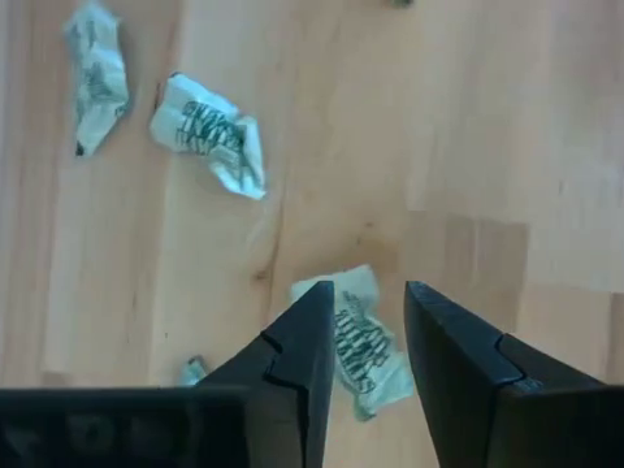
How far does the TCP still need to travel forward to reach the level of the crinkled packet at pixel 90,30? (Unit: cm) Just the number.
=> 6.9
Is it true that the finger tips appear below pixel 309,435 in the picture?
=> no
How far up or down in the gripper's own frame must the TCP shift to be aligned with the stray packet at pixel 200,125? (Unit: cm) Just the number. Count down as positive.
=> -3.9
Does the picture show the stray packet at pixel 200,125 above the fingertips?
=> yes
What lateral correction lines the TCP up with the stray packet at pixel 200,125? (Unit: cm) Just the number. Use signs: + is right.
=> -5.8
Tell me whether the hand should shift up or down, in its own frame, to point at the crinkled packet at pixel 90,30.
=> up
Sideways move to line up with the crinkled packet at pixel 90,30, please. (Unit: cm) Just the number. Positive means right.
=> -9.9
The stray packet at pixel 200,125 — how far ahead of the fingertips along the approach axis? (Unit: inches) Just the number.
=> 2.1
